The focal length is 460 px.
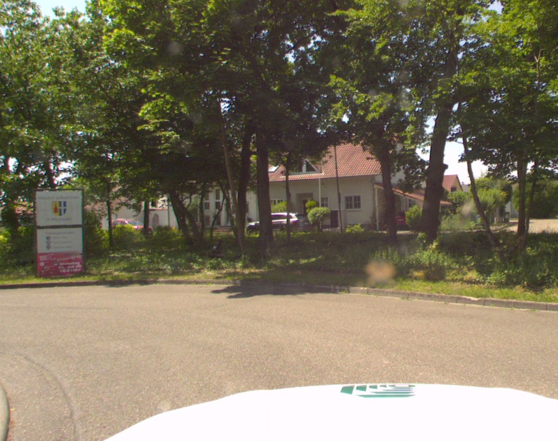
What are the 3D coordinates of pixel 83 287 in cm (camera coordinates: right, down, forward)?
(-498, 174, 1366)

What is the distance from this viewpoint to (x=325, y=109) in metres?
15.2

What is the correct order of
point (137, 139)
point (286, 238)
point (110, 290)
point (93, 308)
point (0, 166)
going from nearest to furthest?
point (93, 308) < point (110, 290) < point (137, 139) < point (286, 238) < point (0, 166)

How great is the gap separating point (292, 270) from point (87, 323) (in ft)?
20.2

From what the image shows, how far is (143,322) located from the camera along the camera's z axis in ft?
25.7

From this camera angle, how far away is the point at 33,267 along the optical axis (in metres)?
17.0

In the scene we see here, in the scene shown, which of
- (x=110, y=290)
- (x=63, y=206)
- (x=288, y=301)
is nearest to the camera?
(x=288, y=301)

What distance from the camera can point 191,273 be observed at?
13.7 m

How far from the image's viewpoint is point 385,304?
784 cm

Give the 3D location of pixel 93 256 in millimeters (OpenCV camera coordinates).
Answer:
(-6510, 1274, 18734)

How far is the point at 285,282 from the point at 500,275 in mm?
4900

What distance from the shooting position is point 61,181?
21.3 m

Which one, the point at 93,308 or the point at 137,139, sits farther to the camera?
the point at 137,139

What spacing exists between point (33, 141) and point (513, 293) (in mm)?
16339

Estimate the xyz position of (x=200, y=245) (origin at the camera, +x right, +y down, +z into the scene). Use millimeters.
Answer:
(-3010, 1021, 20162)

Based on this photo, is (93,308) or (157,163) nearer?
(93,308)

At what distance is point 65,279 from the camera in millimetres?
14423

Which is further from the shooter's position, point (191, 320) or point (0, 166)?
point (0, 166)

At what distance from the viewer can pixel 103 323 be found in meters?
7.83

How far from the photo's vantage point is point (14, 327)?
8.05m

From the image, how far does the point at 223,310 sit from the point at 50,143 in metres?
11.6

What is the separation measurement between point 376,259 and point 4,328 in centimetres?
759

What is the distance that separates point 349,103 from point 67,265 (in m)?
9.94
